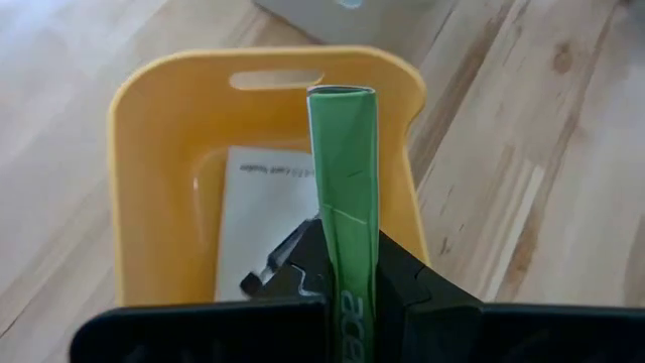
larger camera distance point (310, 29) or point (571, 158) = point (571, 158)
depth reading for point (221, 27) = 24 centimetres
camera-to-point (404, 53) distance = 26 centimetres
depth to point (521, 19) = 30 centimetres
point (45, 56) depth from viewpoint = 21 centimetres
